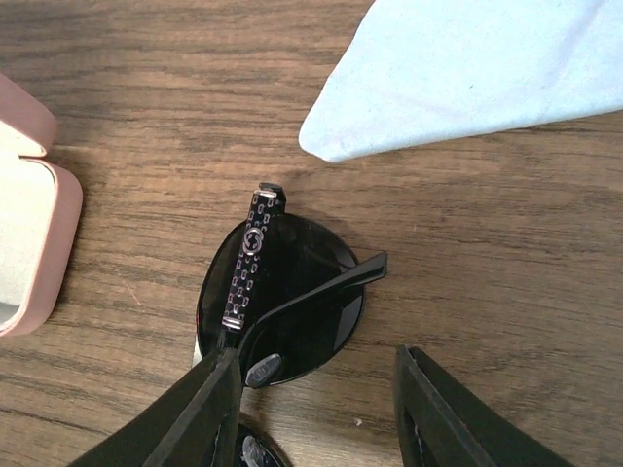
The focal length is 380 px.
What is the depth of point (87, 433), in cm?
14.2
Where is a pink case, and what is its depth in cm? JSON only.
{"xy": [26, 124], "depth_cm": 12.8}
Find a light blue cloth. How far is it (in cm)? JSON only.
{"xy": [431, 70], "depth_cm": 13.6}
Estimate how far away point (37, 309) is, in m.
0.141
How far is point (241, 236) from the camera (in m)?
0.132
